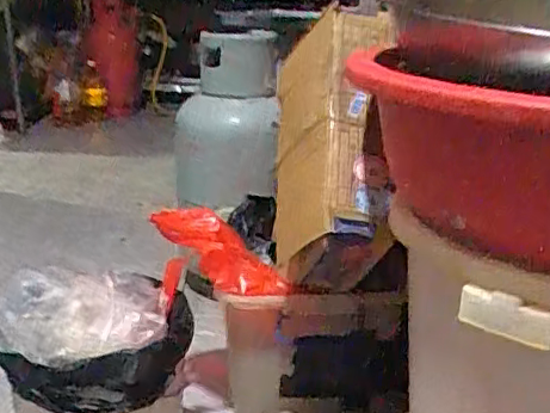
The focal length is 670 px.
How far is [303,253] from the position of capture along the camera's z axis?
46.78 inches

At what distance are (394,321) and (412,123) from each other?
1.455 ft

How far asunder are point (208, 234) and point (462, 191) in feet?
1.723

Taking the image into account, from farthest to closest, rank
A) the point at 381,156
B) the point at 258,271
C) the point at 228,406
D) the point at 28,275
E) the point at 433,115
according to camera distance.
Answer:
the point at 228,406, the point at 258,271, the point at 28,275, the point at 381,156, the point at 433,115

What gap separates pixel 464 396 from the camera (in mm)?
1105

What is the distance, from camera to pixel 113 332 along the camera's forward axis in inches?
41.08

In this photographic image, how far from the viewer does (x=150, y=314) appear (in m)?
1.106

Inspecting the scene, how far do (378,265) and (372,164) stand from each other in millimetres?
183

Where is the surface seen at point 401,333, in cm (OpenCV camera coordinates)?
(22.3, 22.4, 117.0)

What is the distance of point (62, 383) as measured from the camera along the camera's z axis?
0.970m

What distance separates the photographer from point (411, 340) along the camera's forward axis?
1.157 m

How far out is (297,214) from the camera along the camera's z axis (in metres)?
1.363

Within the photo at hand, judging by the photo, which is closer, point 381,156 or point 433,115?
point 433,115

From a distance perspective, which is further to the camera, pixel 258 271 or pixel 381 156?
pixel 258 271

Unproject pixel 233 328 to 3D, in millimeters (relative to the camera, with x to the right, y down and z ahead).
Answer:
(-93, 272, 1486)

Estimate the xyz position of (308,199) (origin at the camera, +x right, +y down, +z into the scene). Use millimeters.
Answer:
(65, -13, 1292)

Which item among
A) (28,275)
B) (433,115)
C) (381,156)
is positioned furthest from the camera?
(28,275)

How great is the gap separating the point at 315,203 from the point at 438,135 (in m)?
0.469

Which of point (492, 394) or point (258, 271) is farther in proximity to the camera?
point (258, 271)

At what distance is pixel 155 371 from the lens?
39.81 inches

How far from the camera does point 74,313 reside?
1072 mm

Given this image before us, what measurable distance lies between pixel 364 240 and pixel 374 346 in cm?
26.2

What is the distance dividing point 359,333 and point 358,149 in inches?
14.97
